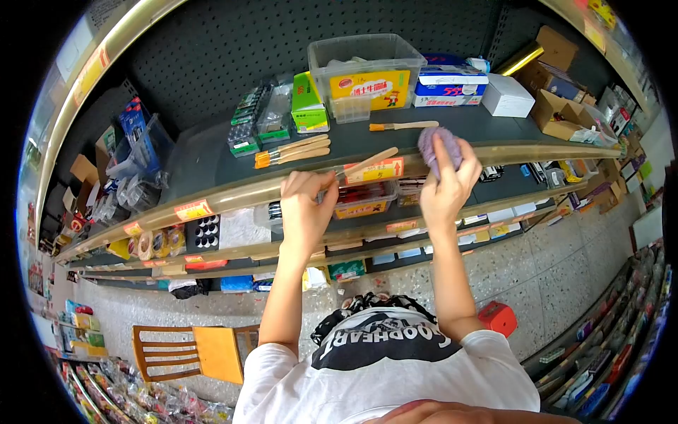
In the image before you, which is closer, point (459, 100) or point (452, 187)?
point (452, 187)

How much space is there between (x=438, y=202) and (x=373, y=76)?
0.228 meters

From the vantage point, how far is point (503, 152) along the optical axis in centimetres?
32.9

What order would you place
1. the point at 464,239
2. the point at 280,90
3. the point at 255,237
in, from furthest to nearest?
1. the point at 464,239
2. the point at 255,237
3. the point at 280,90

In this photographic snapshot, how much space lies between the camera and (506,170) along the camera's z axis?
2.113ft

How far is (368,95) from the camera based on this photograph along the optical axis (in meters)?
0.339

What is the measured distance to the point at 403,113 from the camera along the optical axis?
1.253ft

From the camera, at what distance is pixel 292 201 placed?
0.275 metres

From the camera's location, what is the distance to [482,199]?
68.1 cm

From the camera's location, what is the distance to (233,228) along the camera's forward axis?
66.5cm

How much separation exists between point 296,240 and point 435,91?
1.210 ft

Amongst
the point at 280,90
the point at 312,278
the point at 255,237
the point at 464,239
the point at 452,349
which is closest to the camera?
the point at 452,349

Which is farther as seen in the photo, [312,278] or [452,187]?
[312,278]

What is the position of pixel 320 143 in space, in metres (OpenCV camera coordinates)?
(-0.049, -0.122, 0.353)

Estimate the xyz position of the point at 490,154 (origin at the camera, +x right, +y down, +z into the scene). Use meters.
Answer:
(0.266, -0.115, 0.335)

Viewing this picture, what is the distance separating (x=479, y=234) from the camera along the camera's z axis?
1.355 m

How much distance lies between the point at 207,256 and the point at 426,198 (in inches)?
28.17

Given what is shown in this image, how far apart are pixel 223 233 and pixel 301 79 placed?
0.562m

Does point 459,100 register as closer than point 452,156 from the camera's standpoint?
No

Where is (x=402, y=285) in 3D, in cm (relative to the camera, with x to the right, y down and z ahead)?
(36.9, 48.7, 141.5)

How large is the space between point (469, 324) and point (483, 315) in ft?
4.640

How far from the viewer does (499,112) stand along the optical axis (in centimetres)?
35.5

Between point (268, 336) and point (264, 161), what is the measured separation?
311mm
